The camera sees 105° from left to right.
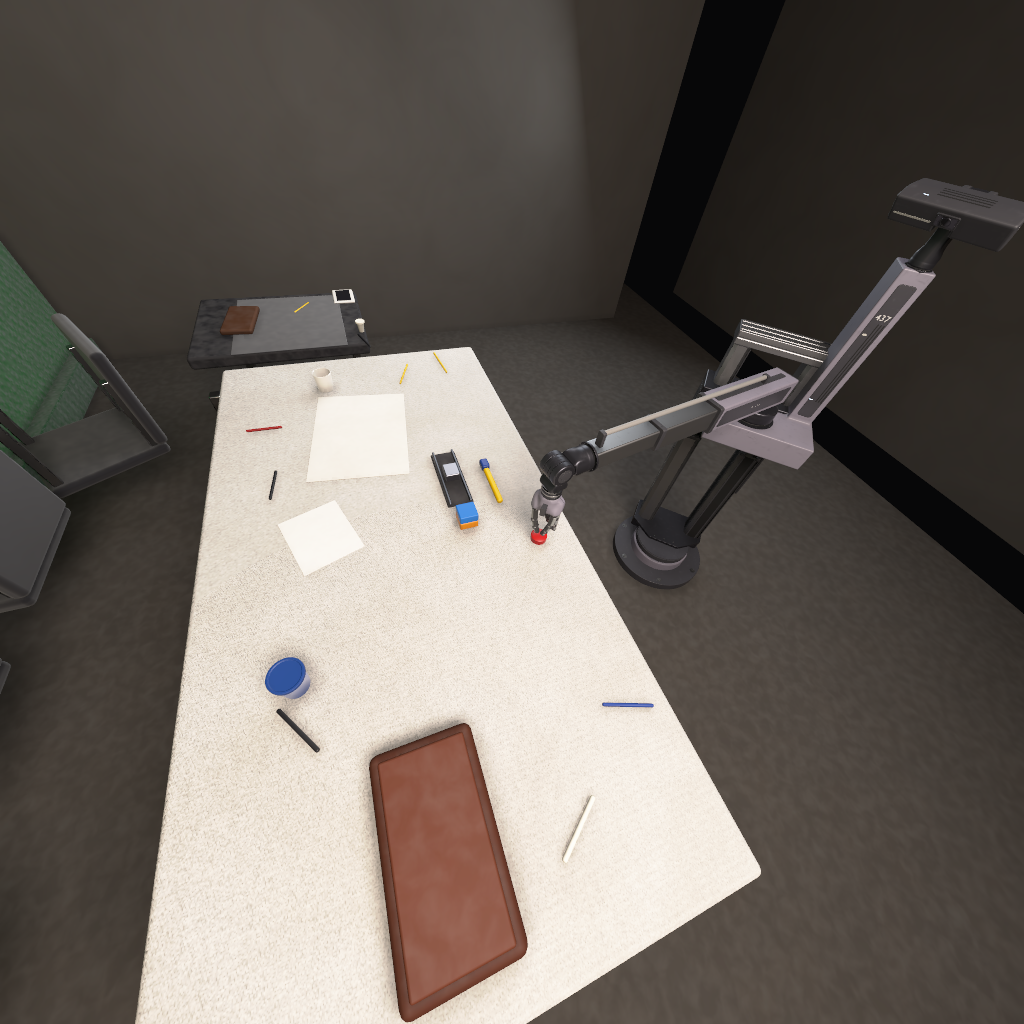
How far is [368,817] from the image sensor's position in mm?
791

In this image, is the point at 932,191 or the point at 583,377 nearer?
the point at 932,191

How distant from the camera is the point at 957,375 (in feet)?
8.56

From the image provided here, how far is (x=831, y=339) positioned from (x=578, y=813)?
13.287 ft

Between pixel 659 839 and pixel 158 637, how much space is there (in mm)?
2052

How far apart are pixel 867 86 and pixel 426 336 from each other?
3596 mm

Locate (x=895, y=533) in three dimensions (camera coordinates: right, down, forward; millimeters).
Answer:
(2456, 138, 2517)

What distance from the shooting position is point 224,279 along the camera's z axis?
277.1 cm

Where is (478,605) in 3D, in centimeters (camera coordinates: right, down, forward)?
(-9.4, 26.2, 110.2)

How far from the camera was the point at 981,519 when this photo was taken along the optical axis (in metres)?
2.65

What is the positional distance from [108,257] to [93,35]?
1053 mm

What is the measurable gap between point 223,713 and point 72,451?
1.75 metres

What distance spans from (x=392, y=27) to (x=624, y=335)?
263.7cm

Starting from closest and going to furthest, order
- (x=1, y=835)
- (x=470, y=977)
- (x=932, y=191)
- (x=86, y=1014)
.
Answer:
(x=470, y=977) → (x=932, y=191) → (x=86, y=1014) → (x=1, y=835)

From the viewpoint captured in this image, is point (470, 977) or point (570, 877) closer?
point (470, 977)

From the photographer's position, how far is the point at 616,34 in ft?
8.28

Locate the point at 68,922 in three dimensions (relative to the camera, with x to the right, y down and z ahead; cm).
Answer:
(-132.8, 123.0, 117.7)

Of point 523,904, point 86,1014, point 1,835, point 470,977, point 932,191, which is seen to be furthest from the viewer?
point 1,835

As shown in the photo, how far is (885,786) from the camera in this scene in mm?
1606

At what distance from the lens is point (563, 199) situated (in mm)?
3128

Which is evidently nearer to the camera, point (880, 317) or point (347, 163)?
point (880, 317)

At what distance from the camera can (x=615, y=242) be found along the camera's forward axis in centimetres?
353.0

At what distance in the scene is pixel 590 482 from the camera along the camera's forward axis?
255.2 centimetres
